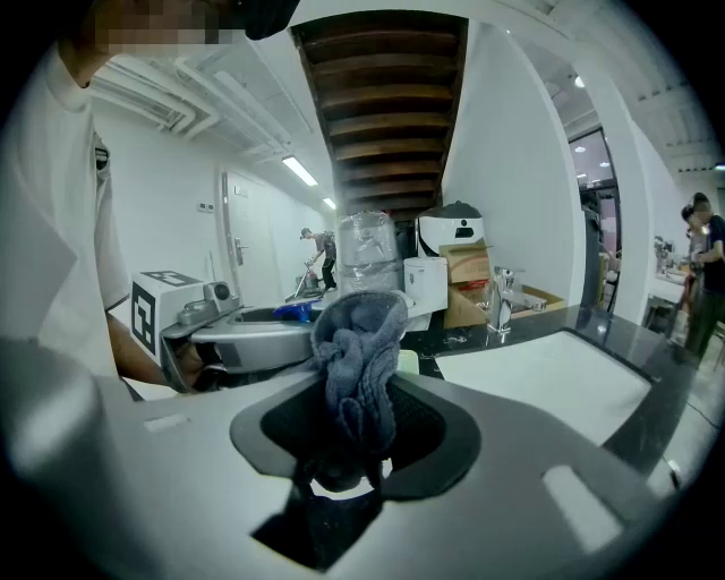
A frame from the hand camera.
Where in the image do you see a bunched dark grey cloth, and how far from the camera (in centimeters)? (356, 339), 9cm
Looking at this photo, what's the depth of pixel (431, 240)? 128cm
